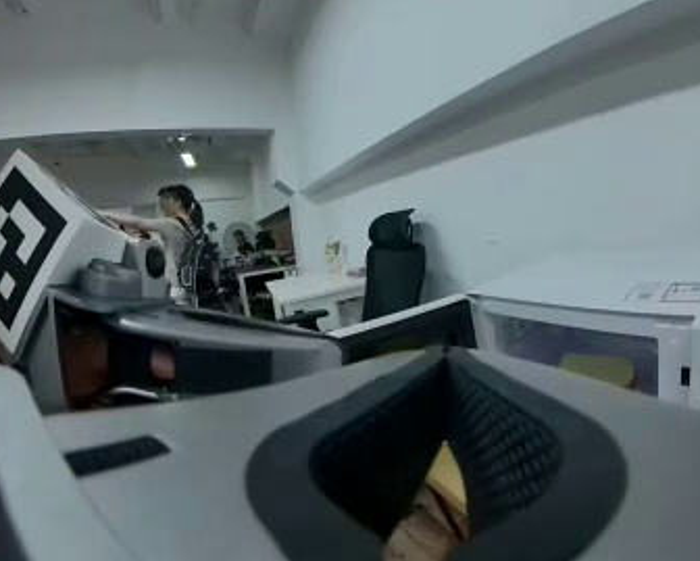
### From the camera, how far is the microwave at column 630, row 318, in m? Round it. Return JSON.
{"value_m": 0.27}

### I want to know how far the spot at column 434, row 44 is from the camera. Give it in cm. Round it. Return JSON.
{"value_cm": 89}

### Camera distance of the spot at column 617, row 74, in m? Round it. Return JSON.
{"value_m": 0.47}

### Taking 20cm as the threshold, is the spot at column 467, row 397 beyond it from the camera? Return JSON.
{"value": false}

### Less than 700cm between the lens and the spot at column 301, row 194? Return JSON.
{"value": true}

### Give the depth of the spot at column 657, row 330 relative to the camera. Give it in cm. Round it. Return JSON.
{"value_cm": 24}

